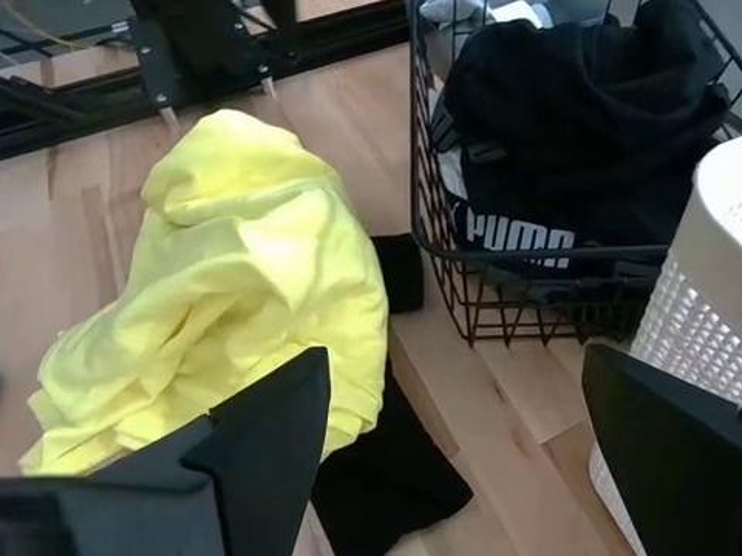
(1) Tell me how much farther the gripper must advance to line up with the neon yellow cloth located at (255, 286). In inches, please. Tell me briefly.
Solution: Approx. 6.1 in.
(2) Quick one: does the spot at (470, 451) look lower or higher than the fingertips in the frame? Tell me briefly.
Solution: In the frame, the spot at (470, 451) appears lower than the fingertips.
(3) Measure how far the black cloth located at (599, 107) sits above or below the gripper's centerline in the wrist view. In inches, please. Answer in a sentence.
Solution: Shift 1.9 in up to line up.
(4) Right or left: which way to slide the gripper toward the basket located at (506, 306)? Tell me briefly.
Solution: Easy: right.
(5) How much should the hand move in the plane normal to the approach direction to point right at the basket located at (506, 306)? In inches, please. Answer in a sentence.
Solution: Go 2.0 in right and 3.3 in down.
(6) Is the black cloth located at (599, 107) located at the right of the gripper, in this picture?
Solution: Yes
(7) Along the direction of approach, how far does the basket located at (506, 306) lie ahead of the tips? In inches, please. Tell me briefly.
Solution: 8.6 in along the approach axis.
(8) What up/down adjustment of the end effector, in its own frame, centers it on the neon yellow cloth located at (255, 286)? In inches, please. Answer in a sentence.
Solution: Move 1.7 in down.
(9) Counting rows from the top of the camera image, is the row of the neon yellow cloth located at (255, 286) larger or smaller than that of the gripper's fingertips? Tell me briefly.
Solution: The row number is smaller for the neon yellow cloth located at (255, 286).
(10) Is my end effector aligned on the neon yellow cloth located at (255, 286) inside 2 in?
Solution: No
